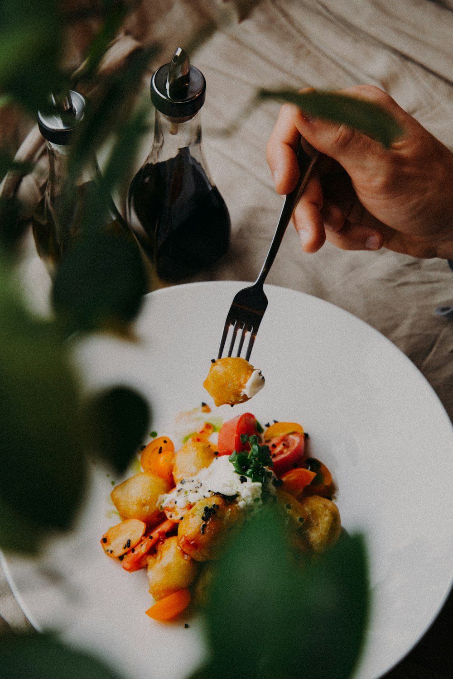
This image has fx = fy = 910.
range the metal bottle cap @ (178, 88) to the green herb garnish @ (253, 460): 23.0 centimetres
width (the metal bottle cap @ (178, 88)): 4.1 centimetres
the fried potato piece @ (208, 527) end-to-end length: 4.0 centimetres
